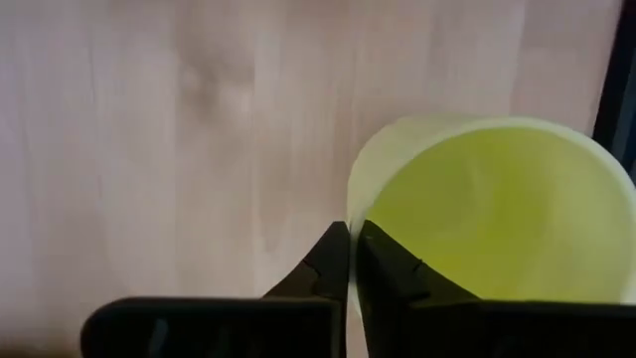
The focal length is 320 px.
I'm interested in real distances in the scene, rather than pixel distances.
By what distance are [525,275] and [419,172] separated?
6.4 centimetres

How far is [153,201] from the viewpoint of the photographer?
195 mm

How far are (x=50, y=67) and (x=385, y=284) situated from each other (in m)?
0.22

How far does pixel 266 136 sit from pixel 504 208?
0.13 metres

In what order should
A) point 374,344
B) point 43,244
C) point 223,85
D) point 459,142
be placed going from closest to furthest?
point 374,344
point 459,142
point 223,85
point 43,244

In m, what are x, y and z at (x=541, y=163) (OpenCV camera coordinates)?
(0.084, -0.007, 0.121)

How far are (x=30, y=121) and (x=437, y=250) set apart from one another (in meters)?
0.24

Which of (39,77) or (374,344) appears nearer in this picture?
(374,344)

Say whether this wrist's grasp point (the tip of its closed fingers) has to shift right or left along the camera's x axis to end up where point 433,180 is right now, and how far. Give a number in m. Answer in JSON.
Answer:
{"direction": "right", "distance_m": 0.047}

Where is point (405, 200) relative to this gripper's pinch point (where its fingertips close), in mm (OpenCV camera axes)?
(34, -10, 56)

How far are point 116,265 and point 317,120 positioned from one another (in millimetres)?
157

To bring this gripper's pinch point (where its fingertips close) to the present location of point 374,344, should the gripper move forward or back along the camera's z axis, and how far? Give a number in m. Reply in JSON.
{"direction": "back", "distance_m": 0.033}

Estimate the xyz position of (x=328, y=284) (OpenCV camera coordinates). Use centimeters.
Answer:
(0.2, 2.0, 6.3)

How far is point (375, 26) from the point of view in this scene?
169 millimetres

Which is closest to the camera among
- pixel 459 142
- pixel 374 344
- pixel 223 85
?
pixel 374 344

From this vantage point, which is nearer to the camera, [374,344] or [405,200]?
[374,344]

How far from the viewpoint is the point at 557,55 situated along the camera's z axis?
0.542ft

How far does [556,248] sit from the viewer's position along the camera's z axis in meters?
0.12

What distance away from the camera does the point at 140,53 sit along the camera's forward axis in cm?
17.9

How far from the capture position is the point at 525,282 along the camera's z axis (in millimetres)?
128

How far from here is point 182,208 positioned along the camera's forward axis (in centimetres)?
19.5

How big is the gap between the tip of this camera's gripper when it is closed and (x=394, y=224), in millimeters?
64

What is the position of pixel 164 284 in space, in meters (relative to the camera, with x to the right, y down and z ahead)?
(-0.100, 0.065, 0.204)

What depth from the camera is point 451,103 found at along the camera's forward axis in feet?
0.57

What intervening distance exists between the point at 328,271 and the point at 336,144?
4.73 inches

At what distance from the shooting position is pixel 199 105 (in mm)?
182

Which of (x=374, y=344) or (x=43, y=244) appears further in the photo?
(x=43, y=244)
